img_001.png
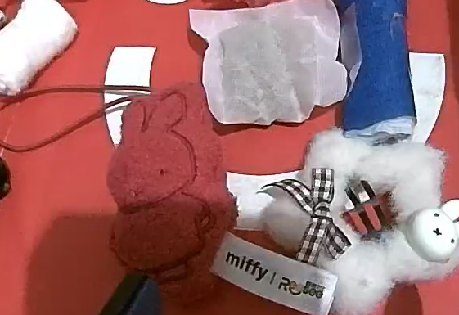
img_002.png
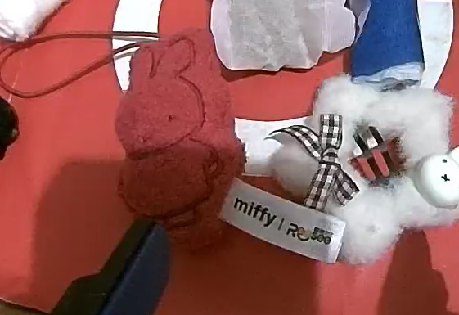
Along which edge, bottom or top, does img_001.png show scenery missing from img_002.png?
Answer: top
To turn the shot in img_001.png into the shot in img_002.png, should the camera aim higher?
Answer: no
